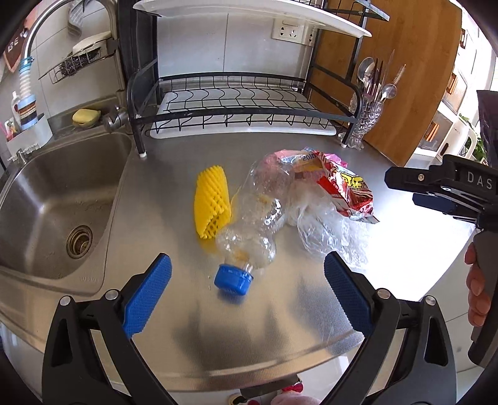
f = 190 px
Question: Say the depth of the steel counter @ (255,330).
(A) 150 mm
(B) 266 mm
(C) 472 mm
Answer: (A) 150 mm

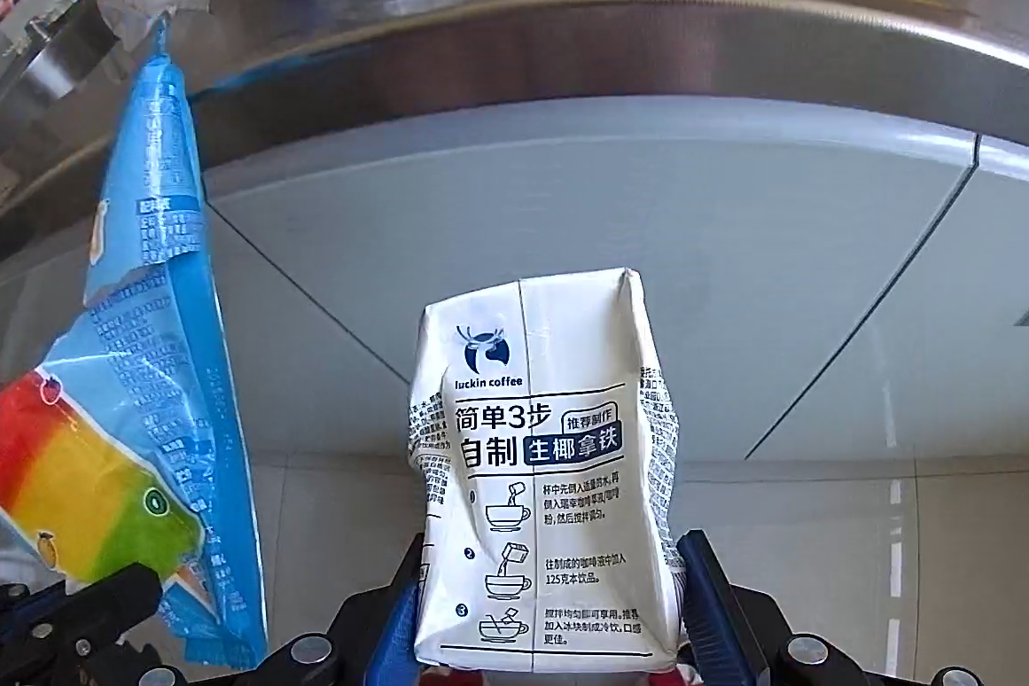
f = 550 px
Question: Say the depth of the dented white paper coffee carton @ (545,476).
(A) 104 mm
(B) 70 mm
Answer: (A) 104 mm

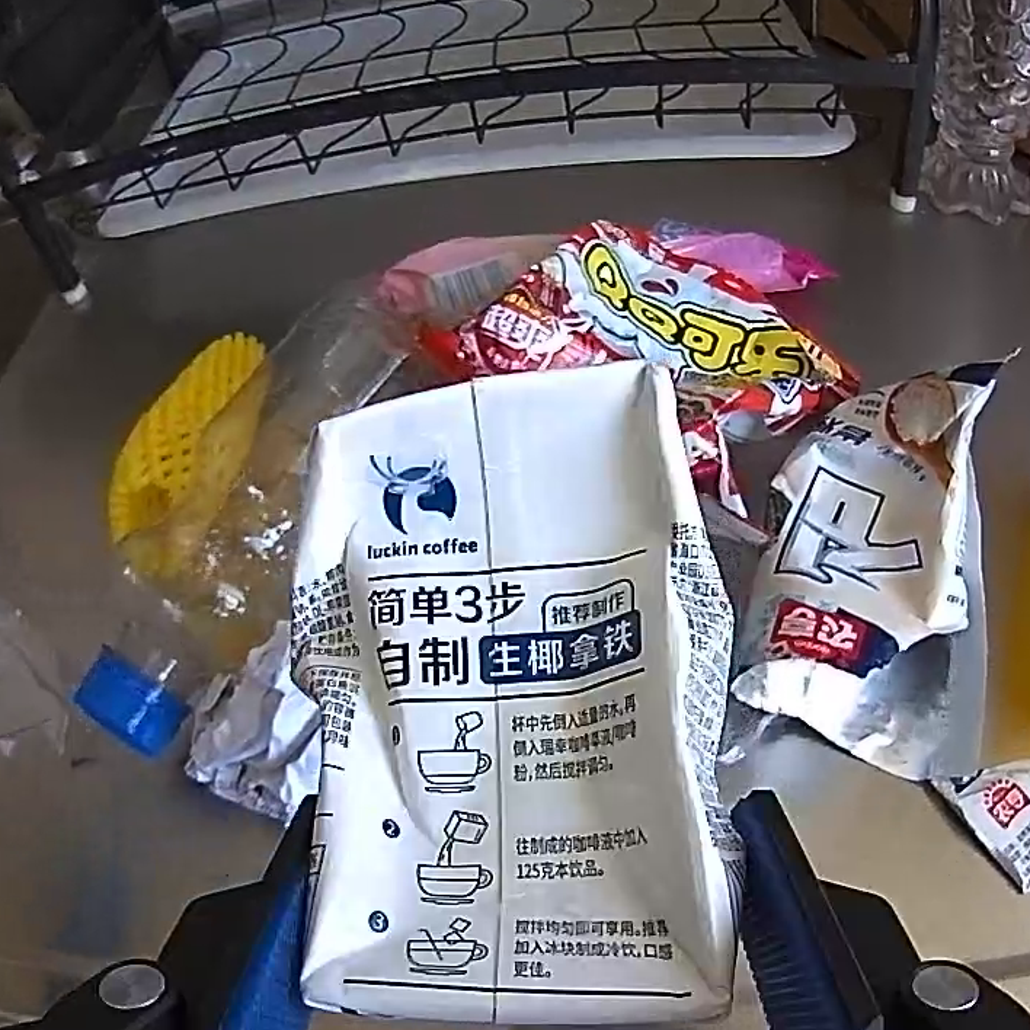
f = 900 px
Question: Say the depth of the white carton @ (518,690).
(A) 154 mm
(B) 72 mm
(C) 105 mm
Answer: (C) 105 mm

